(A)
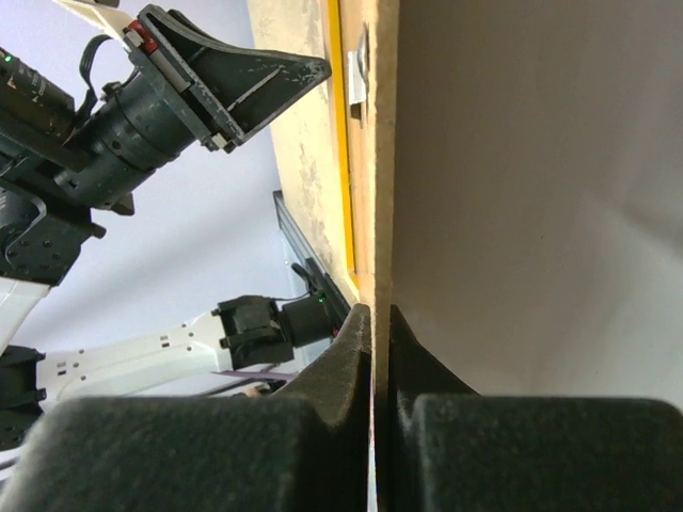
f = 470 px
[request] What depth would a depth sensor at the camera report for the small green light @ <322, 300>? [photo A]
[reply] Roughly 620 millimeters
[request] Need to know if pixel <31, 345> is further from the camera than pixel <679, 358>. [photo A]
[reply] Yes
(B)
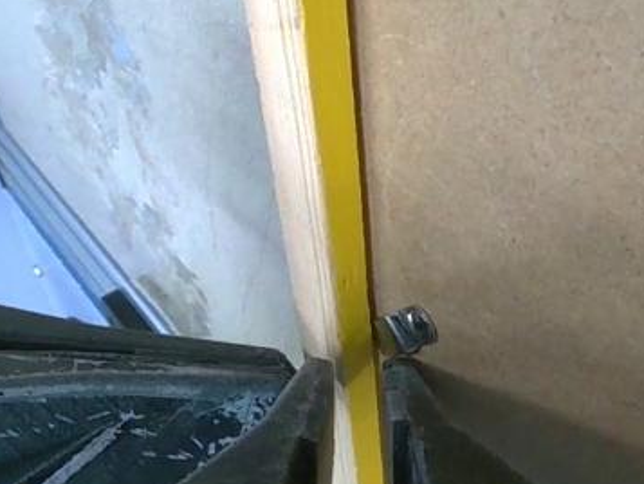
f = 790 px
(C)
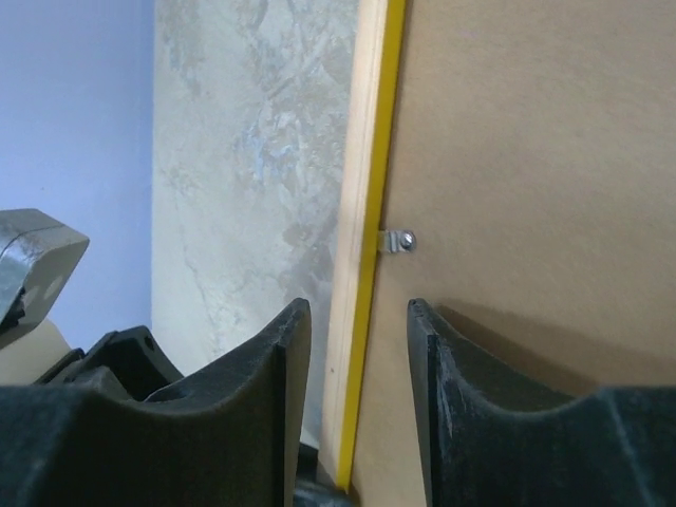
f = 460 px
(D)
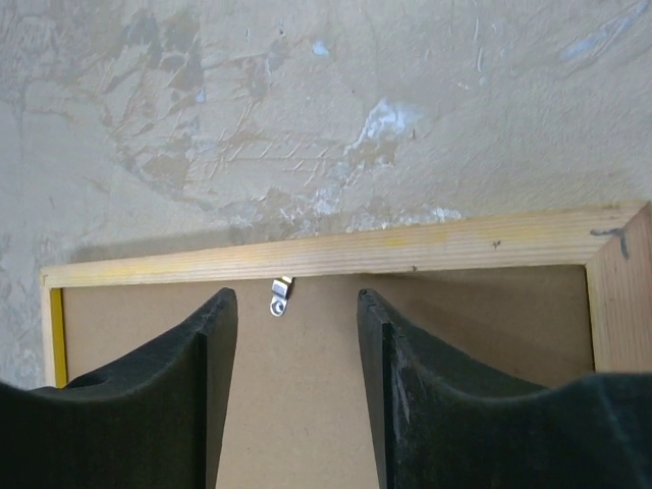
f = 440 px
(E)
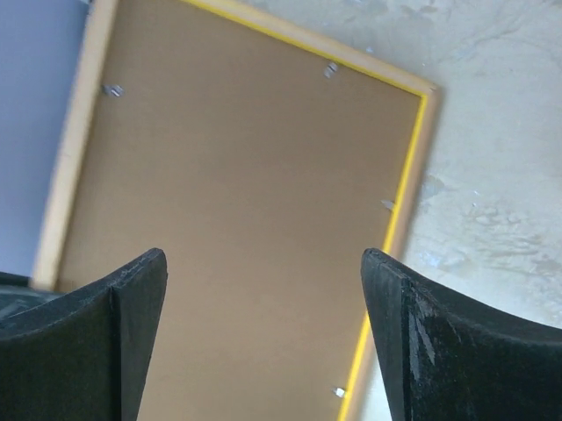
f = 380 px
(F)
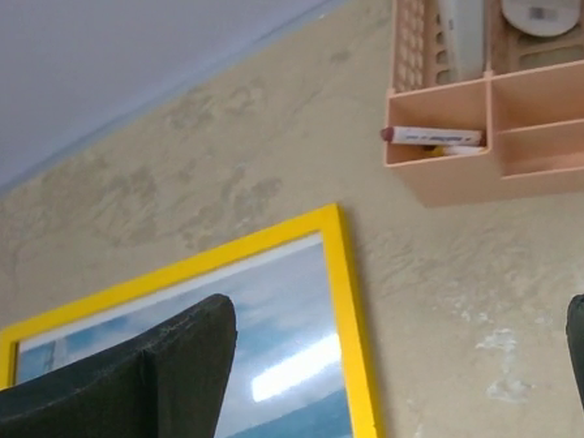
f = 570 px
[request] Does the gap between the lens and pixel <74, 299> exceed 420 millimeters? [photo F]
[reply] Yes
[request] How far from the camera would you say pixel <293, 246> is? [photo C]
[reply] Roughly 245 millimeters
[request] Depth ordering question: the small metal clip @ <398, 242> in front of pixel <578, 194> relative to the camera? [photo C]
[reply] No
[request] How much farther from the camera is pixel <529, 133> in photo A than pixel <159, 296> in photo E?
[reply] 45 millimeters
